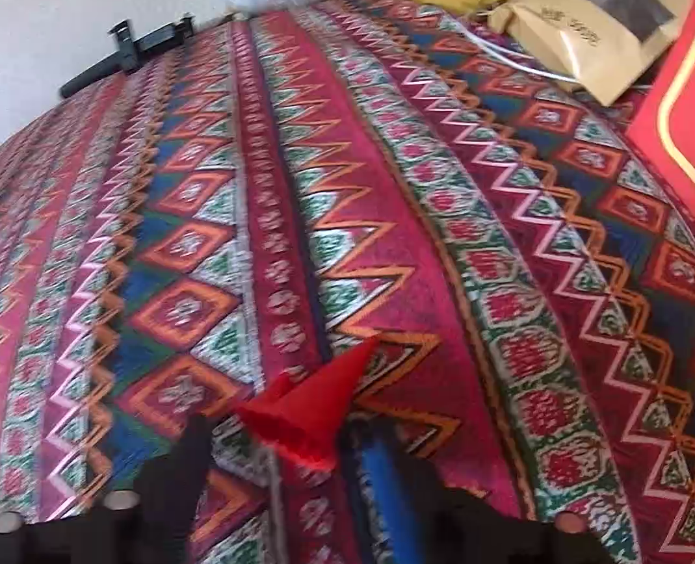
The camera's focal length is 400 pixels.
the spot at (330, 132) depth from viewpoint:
21 centimeters.
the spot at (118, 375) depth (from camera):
14 centimeters.
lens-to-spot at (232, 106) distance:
26 centimeters.
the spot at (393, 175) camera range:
18 centimeters.
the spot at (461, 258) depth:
14 centimeters.
